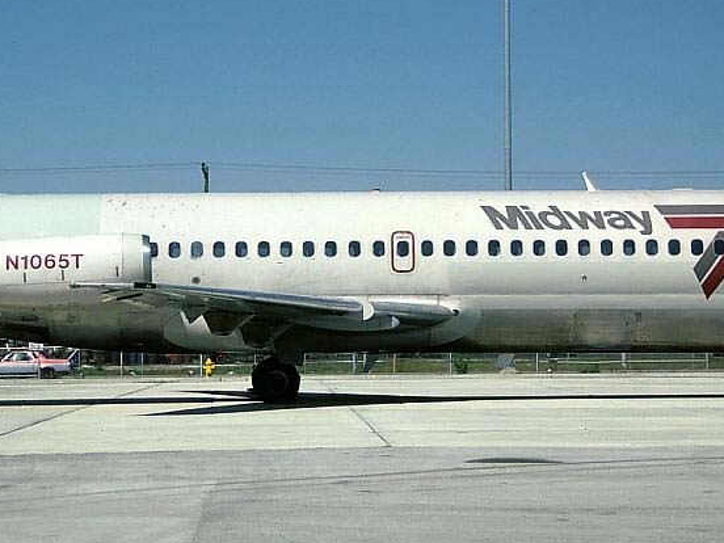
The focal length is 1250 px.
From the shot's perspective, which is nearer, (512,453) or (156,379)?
(512,453)

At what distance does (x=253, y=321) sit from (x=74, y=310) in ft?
11.5

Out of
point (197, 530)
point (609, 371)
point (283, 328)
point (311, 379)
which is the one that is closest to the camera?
point (197, 530)

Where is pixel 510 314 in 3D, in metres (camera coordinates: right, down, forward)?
(2.83, 0.81, 24.43)

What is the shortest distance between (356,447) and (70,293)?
10.5 m

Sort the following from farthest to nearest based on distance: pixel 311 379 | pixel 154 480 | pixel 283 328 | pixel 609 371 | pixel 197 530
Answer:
pixel 609 371, pixel 311 379, pixel 283 328, pixel 154 480, pixel 197 530

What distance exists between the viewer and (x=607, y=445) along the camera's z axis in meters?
14.9

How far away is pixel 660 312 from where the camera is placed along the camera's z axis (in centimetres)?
2457

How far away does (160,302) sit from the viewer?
73.4ft

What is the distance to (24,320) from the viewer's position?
23945 mm

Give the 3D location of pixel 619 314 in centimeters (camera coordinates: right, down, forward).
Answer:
(487, 80, 2448)

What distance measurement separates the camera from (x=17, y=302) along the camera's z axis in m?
23.6

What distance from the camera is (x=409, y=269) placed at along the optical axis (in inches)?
956

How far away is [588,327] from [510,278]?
178cm

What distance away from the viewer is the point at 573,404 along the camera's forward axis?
2248 centimetres

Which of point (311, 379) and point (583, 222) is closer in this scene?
point (583, 222)

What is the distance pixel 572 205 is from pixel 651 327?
9.05ft

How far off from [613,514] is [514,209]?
50.4ft

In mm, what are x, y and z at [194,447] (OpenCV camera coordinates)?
(-1987, 2096, 14858)

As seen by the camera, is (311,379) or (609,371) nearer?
(311,379)

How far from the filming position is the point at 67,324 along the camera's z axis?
23981 millimetres

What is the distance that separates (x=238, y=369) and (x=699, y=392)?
879 inches

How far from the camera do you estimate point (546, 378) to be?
37414 mm
